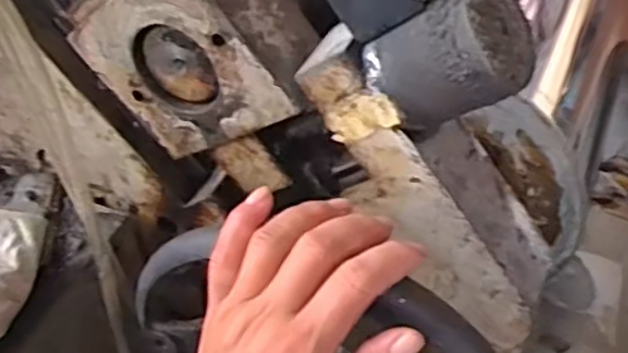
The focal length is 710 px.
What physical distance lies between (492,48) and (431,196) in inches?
3.59

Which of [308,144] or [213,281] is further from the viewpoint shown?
[308,144]

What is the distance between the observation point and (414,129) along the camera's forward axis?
35.5 centimetres

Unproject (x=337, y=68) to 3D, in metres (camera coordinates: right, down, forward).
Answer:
(0.011, -0.052, 0.352)

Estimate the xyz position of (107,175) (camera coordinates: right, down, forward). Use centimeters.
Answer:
(-14.0, 0.0, 48.2)

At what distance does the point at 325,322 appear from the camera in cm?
29.5

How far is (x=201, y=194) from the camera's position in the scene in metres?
0.467

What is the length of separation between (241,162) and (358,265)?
14.3 centimetres

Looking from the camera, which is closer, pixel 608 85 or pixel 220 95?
pixel 220 95

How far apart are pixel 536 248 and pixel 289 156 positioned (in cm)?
15.5

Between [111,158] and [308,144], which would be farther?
[111,158]

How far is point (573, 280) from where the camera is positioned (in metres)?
1.819

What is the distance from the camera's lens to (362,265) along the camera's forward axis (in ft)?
0.996

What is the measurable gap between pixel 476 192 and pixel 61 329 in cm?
26.4

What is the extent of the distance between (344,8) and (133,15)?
0.383 ft

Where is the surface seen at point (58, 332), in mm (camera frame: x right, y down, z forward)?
(-158, 97, 434)

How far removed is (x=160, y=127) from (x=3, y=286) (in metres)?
0.128

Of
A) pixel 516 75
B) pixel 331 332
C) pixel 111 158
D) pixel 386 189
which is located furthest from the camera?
pixel 111 158

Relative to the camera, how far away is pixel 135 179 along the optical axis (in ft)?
1.550

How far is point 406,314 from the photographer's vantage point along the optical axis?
12.51 inches

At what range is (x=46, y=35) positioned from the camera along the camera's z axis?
0.430 m

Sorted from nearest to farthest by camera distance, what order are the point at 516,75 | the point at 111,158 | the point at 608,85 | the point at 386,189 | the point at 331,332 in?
the point at 331,332 → the point at 516,75 → the point at 386,189 → the point at 111,158 → the point at 608,85

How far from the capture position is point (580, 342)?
1.689m
